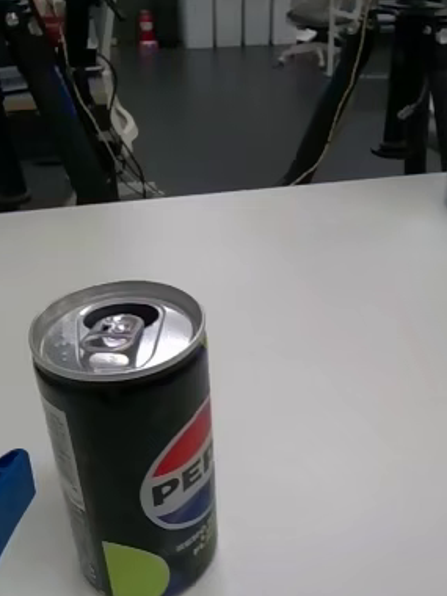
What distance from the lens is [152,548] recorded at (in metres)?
0.200

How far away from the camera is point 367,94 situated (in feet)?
14.836

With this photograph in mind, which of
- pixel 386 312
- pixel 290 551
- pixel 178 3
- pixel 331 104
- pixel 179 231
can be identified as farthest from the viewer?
pixel 178 3

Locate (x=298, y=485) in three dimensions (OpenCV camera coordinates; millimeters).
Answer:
(32, 79, 257)

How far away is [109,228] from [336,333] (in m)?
0.223

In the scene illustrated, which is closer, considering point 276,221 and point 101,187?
point 276,221

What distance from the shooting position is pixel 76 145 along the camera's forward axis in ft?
2.359

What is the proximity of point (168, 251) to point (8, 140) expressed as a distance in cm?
40.3

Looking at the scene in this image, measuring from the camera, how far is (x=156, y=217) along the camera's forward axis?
0.511m

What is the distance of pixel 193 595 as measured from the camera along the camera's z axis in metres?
0.217

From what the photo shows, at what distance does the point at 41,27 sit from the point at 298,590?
0.637 metres

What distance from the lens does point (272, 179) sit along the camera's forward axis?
3036mm

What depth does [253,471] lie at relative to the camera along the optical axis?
10.42 inches

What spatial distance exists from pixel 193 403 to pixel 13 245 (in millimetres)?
330

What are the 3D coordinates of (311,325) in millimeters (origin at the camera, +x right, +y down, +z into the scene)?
(52, 16, 363)

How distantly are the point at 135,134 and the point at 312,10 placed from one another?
354.7 cm

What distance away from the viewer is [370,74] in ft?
16.930

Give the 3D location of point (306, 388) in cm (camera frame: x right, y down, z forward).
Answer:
(4.2, 4.6, 31.1)

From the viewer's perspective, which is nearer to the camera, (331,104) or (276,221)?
(276,221)

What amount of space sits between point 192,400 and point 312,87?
16.467 feet

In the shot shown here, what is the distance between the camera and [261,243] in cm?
46.4

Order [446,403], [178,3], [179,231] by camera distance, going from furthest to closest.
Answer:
[178,3], [179,231], [446,403]

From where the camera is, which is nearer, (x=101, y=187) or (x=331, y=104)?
(x=101, y=187)
